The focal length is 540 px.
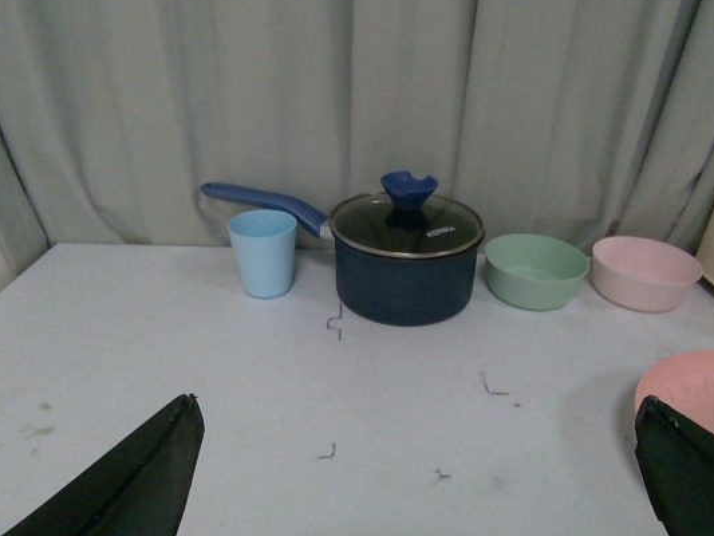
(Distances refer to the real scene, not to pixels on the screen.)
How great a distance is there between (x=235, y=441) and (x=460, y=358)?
23.4cm

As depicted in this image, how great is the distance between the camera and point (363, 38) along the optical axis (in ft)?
1.845

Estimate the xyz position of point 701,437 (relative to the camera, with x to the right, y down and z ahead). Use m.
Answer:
(0.055, 0.027, 0.084)

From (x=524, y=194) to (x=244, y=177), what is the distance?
1.129 feet

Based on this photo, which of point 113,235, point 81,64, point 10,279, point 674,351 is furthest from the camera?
point 113,235

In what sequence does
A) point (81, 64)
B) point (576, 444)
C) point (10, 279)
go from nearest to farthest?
point (576, 444) → point (81, 64) → point (10, 279)

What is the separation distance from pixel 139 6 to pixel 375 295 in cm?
38.1

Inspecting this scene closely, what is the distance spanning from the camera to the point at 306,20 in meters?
0.562

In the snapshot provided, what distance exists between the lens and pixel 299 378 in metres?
0.506

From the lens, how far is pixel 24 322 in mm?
575

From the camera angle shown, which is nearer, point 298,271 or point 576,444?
point 576,444

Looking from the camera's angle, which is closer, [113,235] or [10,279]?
[10,279]

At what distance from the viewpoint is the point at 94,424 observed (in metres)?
0.451

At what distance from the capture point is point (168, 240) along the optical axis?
731 mm

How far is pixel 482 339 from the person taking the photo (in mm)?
565

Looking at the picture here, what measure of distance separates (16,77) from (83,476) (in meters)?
0.657

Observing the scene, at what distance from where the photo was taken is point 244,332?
0.566m

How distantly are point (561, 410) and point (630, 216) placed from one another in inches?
12.72

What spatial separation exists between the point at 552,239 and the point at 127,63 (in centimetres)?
53.1

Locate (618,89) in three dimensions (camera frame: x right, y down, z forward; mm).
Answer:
(290, -198, 596)

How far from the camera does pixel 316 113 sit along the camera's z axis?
61.7 cm

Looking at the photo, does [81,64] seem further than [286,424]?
Yes

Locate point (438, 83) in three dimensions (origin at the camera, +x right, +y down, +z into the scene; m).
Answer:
(0.090, -0.202, 0.593)
